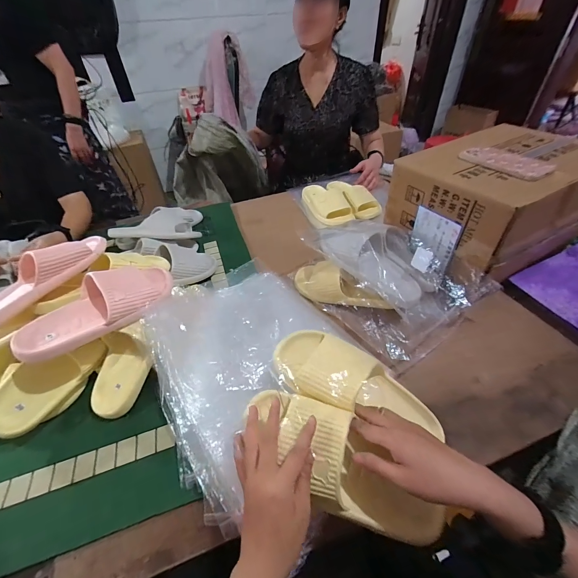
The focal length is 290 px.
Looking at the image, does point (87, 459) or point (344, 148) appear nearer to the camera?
point (87, 459)

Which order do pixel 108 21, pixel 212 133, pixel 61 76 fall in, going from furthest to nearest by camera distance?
pixel 108 21
pixel 61 76
pixel 212 133

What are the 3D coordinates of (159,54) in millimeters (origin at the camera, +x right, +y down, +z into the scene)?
(-817, -1471, 1819)

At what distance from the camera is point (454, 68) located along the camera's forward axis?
2166mm

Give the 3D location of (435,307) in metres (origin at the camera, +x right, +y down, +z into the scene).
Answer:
(0.288, 0.036, 0.570)

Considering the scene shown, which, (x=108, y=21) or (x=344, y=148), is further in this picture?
(x=108, y=21)

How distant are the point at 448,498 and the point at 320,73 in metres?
1.190

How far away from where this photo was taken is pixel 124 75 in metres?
1.831

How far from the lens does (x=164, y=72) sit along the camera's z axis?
1.888 metres

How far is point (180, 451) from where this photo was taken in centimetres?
44.2

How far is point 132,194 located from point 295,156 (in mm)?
1001

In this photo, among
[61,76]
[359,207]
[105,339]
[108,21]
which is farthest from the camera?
[108,21]

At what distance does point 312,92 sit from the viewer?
103.0 centimetres

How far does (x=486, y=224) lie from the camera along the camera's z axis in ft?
1.733

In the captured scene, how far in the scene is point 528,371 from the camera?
524 millimetres

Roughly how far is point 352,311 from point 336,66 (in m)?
0.891

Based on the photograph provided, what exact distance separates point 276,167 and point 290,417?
47.55 inches

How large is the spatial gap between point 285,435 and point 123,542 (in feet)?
0.915

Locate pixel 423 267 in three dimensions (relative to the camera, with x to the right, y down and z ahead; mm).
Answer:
(277, -44, 593)

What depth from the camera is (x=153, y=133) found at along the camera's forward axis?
6.783 feet

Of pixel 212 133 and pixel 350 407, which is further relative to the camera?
pixel 212 133

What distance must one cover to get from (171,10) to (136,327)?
82.67 inches

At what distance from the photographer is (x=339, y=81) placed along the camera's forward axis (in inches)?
39.81
